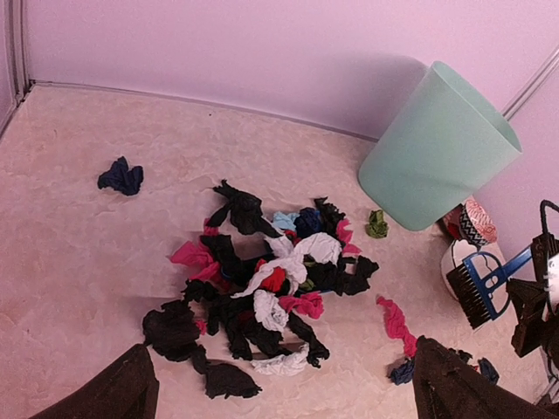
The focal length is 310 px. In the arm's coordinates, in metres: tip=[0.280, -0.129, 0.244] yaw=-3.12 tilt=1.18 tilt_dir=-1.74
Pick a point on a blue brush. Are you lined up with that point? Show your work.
Blue brush: at (474, 291)
Where the gripper would land if it went straight down: (188, 397)
Offset right in the picture ≈ 0.345 m
Offset up in the picture ≈ 0.115 m
Picture right, in the arm's axes = (cos(yaw), sin(yaw)) = (cos(-3.12), sin(-3.12)) = (-1.000, -0.022)
Picture up, in the arm's axes = (-sin(yaw), cos(yaw)) = (0.022, -1.000)
Move = offset right × picture right + offset up × picture up = 0.345 × (-1.000, -0.022) + 0.115 × (0.022, -1.000) = (-0.342, -0.123) m
Goal = tip + move = (0.280, -0.129) + (-0.342, -0.123) = (-0.062, -0.252) m
Distance to move = √((-0.342)² + (-0.123)²) = 0.363 m
Lined up (within 0.02 m)? 0.363 ≥ 0.02, so no
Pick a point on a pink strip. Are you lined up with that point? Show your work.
Pink strip: at (395, 319)
Where the gripper would land if it went straight down: (188, 397)
Offset right in the picture ≈ 0.280 m
Offset up in the picture ≈ 0.114 m
Picture right, in the arm's axes = (cos(yaw), sin(yaw)) = (cos(-3.12), sin(-3.12)) = (-1.000, -0.022)
Picture up, in the arm's axes = (-sin(yaw), cos(yaw)) = (0.022, -1.000)
Move = offset right × picture right + offset up × picture up = 0.280 × (-1.000, -0.022) + 0.114 × (0.022, -1.000) = (-0.277, -0.120) m
Goal = tip + move = (0.280, -0.129) + (-0.277, -0.120) = (0.003, -0.249) m
Distance to move = √((-0.277)² + (-0.120)²) = 0.302 m
Lined up (within 0.02 m)? 0.302 ≥ 0.02, so no
